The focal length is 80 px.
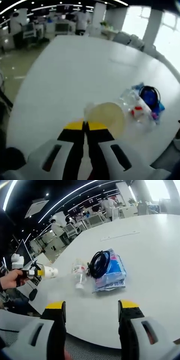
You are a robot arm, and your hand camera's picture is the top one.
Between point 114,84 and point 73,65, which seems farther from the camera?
point 73,65

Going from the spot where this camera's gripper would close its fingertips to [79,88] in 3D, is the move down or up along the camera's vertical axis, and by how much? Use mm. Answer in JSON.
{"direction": "up", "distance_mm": 52}

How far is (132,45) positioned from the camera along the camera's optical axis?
1.865 metres

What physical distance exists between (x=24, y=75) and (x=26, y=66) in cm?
38.0

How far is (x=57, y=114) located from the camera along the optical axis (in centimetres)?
19.9

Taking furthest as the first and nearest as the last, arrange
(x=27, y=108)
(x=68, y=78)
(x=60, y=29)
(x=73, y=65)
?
1. (x=60, y=29)
2. (x=73, y=65)
3. (x=68, y=78)
4. (x=27, y=108)

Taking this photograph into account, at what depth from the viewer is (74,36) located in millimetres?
734

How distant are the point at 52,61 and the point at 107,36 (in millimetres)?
3595

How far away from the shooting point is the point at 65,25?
1.519 meters

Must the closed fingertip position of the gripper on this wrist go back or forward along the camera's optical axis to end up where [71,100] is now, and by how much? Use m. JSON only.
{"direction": "forward", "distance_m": 0.113}

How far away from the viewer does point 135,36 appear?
1.880 meters

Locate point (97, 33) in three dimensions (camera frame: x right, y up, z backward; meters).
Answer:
(0.326, 2.080, -2.413)

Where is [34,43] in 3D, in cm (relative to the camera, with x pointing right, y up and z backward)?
(-192.6, 163.6, -190.9)

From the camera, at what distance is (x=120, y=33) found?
1.226 metres

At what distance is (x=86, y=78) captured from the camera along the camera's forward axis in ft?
1.028

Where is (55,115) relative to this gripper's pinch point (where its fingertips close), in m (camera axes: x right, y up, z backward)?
(-0.082, -0.024, -0.071)

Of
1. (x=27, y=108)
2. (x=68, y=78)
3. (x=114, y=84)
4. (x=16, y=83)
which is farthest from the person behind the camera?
(x=16, y=83)

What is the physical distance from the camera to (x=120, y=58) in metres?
0.536

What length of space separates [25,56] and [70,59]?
8.008ft

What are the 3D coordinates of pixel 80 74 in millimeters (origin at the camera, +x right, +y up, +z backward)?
(-37, 62, -323)

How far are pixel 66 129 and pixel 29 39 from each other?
3026 millimetres

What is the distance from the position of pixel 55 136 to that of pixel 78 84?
19.2cm

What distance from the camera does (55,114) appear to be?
19.7cm

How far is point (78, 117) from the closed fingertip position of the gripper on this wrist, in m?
0.090

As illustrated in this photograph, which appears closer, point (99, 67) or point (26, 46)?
point (99, 67)

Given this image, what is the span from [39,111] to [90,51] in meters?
0.481
